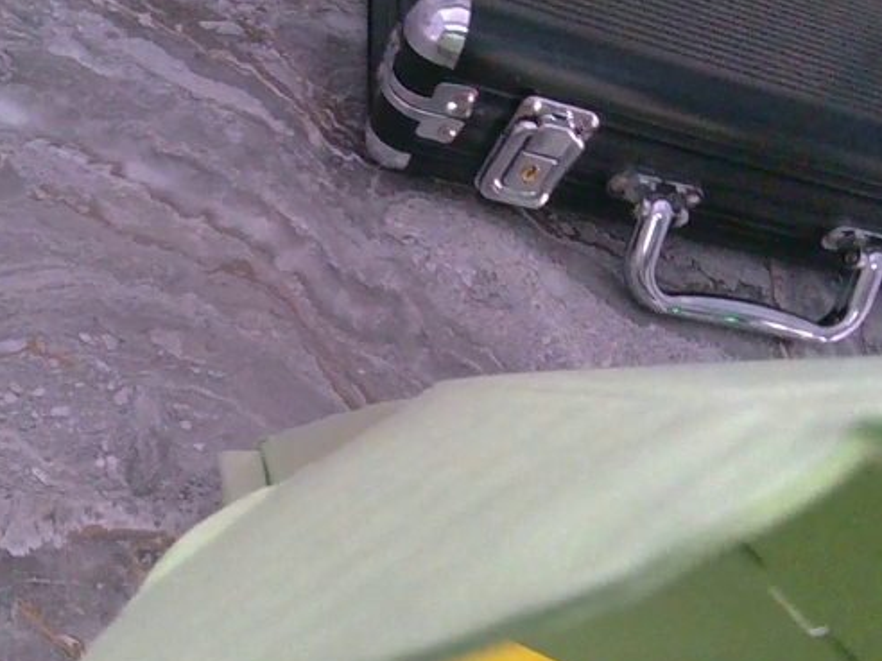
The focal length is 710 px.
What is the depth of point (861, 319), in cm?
26.5
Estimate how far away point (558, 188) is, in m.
0.25
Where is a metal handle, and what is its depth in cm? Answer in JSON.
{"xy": [872, 262], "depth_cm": 26.2}
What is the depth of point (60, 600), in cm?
15.8
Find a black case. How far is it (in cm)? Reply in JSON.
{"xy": [721, 79], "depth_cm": 22.5}
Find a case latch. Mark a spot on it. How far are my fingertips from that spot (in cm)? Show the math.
Where the fingertips would meet: pixel (355, 636), depth: about 9.3 cm
Case latch: pixel (545, 137), depth: about 22.0 cm
Ahead = object depth - fingertip depth = 22.0 - 9.3 = 12.7 cm
Right of the fingertips: about 6.2 cm
Down from the fingertips: about -10.9 cm
Straight-line distance = sqrt(ahead^2 + right^2 + down^2) = sqrt(12.7^2 + 6.2^2 + (-10.9)^2) = 17.8 cm
